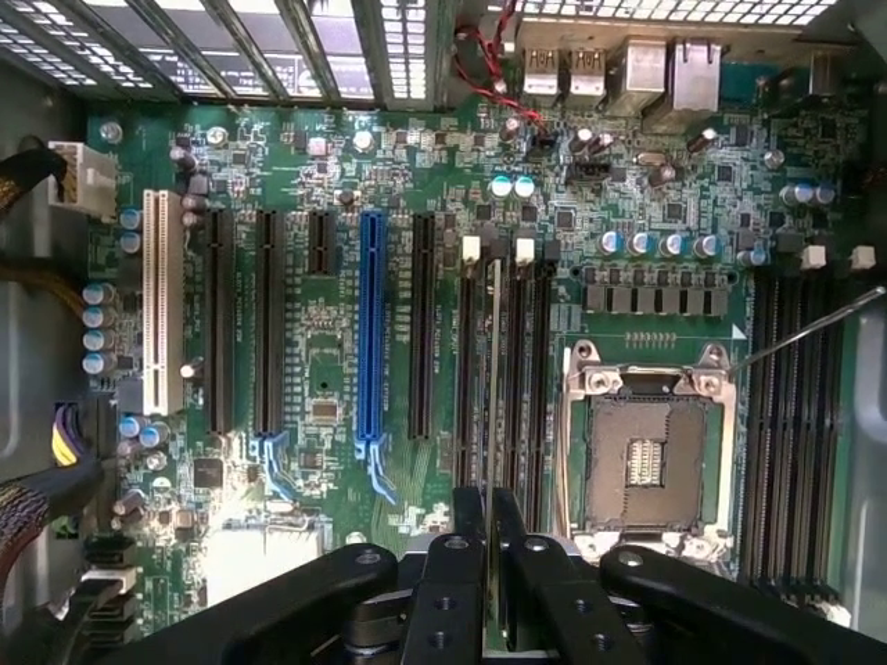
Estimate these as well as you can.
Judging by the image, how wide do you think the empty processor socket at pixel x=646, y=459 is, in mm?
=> Something like 49 millimeters.
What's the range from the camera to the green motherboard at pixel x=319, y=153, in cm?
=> I'd say 21.9 centimeters.
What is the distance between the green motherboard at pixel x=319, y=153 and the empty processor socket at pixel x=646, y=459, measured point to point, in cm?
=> I'd say 18.6 centimeters.
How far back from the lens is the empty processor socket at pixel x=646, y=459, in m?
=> The empty processor socket at pixel x=646, y=459 sits about 0.230 meters away.
